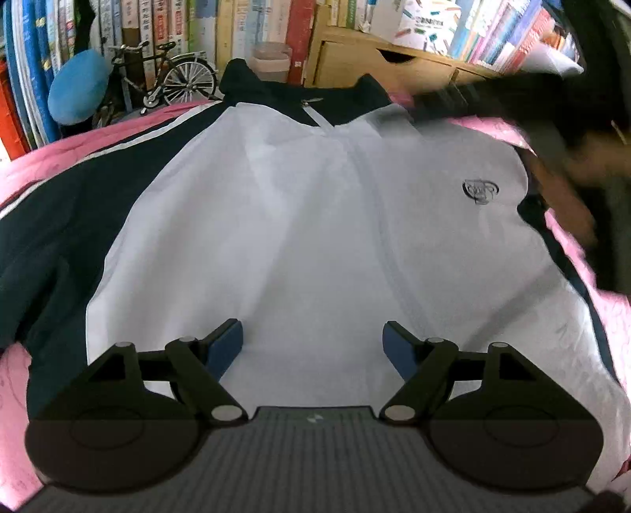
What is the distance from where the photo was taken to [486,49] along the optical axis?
1.231 ft

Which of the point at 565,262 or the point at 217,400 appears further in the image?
the point at 565,262

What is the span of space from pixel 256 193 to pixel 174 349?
5.43 inches

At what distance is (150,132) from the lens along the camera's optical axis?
231 mm

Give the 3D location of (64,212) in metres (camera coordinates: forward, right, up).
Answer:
(0.168, -0.193, 0.041)

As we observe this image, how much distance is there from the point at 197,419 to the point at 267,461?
0.071ft

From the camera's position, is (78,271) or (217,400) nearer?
(217,400)

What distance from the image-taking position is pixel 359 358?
0.515ft

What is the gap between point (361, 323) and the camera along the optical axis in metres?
0.169

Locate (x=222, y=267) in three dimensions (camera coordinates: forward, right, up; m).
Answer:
(0.169, -0.054, -0.001)

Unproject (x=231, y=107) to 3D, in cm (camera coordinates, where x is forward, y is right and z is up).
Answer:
(25.7, -8.1, 15.7)

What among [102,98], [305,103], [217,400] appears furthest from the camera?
[305,103]

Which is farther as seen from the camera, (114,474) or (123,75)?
(123,75)

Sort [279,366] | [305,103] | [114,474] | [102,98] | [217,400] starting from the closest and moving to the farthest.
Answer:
1. [114,474]
2. [217,400]
3. [279,366]
4. [102,98]
5. [305,103]

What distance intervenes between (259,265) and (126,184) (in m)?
0.132

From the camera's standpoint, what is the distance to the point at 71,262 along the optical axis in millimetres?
151

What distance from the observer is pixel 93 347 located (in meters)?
0.122

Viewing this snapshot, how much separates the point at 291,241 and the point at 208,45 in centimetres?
27.6

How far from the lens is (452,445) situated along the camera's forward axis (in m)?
0.047

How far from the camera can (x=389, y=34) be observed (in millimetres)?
299

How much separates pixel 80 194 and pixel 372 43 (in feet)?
1.232

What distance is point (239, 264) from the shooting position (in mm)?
173

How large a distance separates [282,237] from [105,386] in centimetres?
14.0
